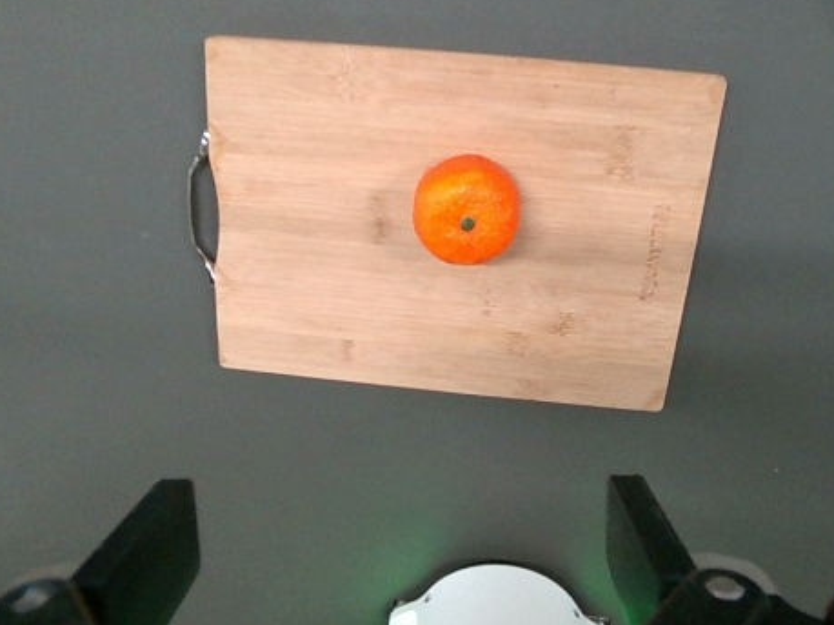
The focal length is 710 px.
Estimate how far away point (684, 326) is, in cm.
50.1
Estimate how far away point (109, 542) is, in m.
0.122
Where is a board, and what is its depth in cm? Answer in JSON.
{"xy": [317, 267], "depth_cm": 49.5}
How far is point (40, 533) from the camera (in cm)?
60.4
